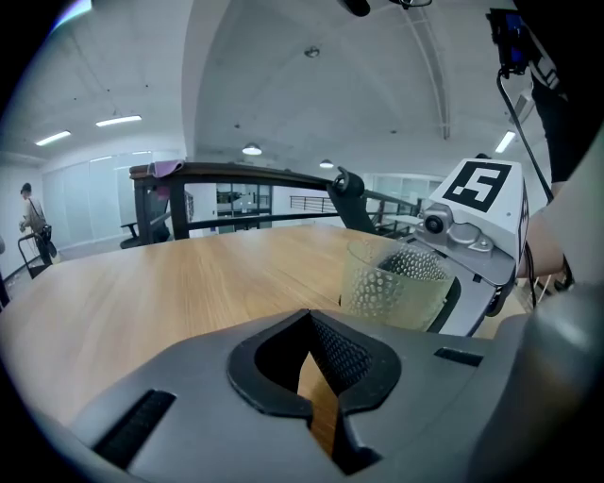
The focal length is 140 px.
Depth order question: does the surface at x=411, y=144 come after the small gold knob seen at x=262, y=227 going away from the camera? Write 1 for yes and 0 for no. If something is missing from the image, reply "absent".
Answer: absent
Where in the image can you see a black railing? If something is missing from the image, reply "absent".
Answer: x=244, y=174
